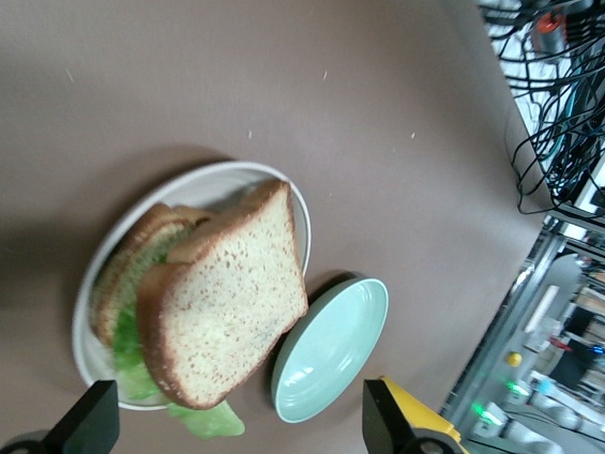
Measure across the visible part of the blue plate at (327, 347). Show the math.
Real size ≈ 19.6 cm
Edge pixels: (281, 417), (373, 279)
Apparent size = √((373 - 281)² + (417 - 279)²) = 166 px
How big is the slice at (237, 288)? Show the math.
Real size ≈ 13.0 cm
Edge pixels: (147, 365), (295, 241)
Apparent size = √((295 - 147)² + (365 - 241)²) = 193 px
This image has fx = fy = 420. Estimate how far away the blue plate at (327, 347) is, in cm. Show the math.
Depth = focal length · real size / apparent size = 420 · 19.6 / 166 = 49.6 cm
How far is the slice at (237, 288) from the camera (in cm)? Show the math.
Depth = focal length · real size / apparent size = 420 · 13.0 / 193 = 28.3 cm
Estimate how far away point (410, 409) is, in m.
0.690
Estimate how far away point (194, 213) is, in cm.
27.0
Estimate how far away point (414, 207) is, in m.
0.539
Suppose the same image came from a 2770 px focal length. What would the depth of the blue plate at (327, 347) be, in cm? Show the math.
Depth = focal length · real size / apparent size = 2770 · 19.6 / 166 = 327.1 cm
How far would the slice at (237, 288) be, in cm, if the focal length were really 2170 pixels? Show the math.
Depth = focal length · real size / apparent size = 2170 · 13.0 / 193 = 146.2 cm
